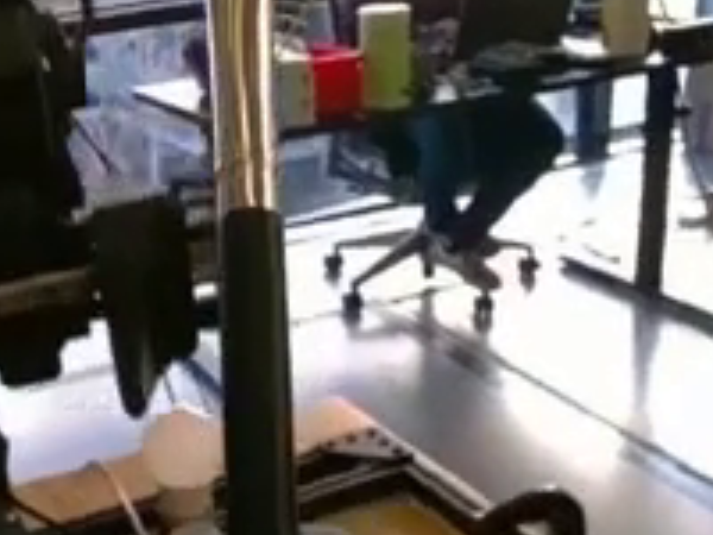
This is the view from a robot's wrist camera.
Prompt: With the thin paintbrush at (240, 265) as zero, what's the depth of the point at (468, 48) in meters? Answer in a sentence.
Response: From the camera, the point at (468, 48) is more distant than the thin paintbrush at (240, 265) by 3.0 meters.

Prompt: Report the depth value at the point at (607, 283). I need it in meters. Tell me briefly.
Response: The depth of the point at (607, 283) is 3.8 meters.

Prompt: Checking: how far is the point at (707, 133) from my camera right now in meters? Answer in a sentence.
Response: The point at (707, 133) has a depth from the camera of 4.9 meters.

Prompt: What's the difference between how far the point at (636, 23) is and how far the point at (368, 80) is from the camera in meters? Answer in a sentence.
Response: Relative to the point at (368, 80), the point at (636, 23) is further back by 0.4 meters.

